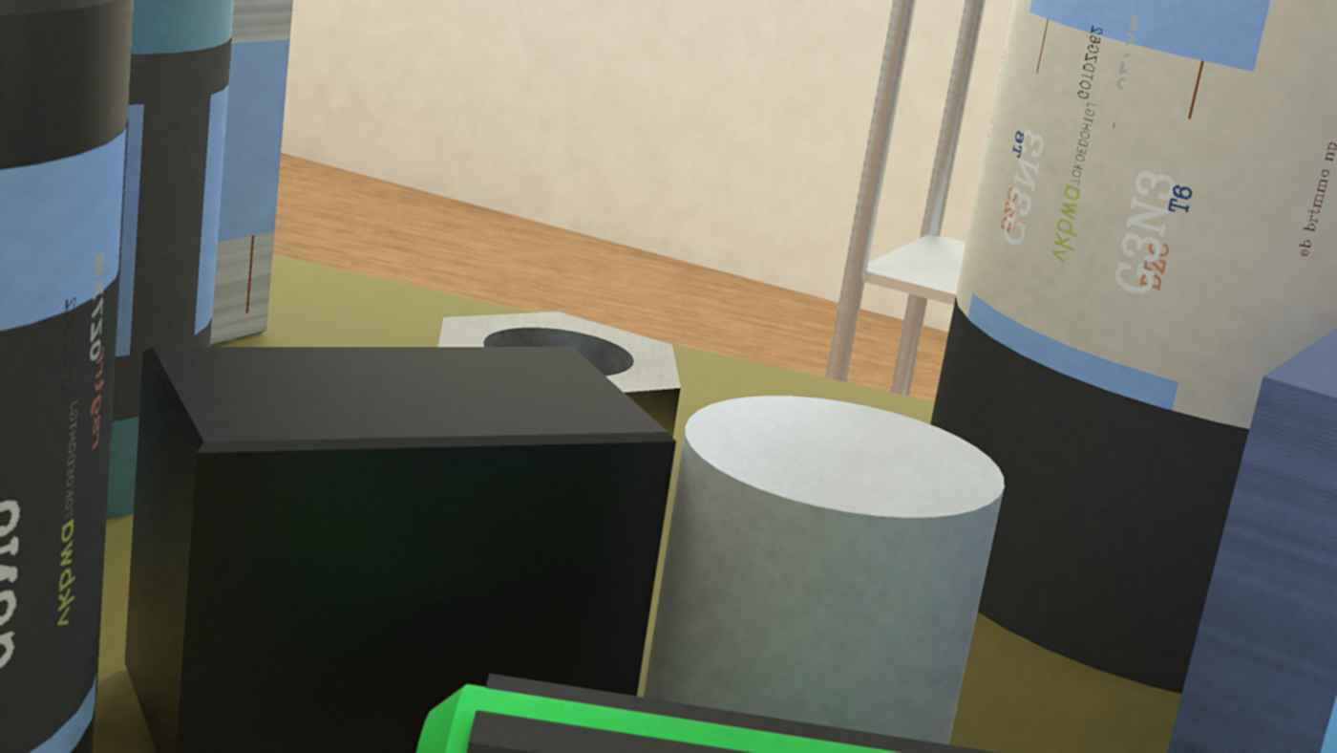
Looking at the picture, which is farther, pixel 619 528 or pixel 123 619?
pixel 123 619

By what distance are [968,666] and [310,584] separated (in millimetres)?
104

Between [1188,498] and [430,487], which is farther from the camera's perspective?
[1188,498]

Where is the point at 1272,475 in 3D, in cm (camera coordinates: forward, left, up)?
(20.5, -6.5, -1.1)

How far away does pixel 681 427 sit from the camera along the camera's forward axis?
34.1 centimetres

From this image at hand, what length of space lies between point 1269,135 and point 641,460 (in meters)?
0.095

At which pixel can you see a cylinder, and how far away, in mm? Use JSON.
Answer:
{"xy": [823, 566], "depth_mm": 202}

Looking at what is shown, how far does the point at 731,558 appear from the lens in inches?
8.13

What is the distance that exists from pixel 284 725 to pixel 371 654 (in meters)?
0.012

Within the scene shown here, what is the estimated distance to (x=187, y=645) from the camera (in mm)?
198

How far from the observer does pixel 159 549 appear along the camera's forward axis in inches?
8.23

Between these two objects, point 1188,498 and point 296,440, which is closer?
point 296,440

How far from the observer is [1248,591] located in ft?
0.686

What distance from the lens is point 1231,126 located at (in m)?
0.245

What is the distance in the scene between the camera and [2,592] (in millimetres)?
166

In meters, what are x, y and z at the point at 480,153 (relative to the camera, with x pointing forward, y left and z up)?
(4.100, 0.406, 0.483)

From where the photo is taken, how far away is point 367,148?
423.0cm

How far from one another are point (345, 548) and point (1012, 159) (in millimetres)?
122
